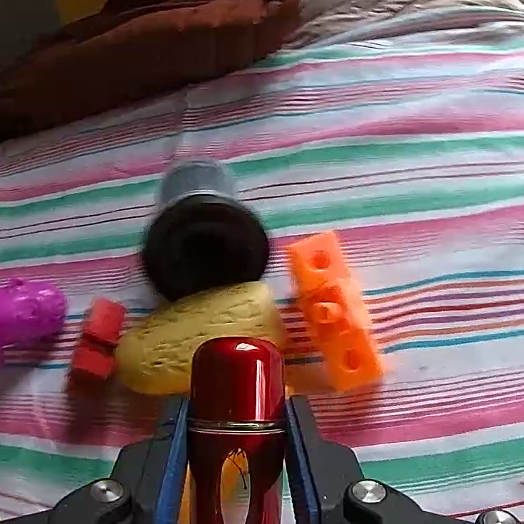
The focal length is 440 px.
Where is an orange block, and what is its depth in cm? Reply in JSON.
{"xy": [333, 310], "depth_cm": 15.5}
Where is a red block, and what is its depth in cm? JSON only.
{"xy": [98, 346], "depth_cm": 18.4}
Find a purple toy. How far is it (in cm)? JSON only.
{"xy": [21, 317], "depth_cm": 19.8}
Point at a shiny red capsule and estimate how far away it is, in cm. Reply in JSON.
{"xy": [235, 456], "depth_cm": 10.3}
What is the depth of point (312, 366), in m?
0.178
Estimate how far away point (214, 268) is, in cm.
19.2
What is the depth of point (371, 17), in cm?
38.2
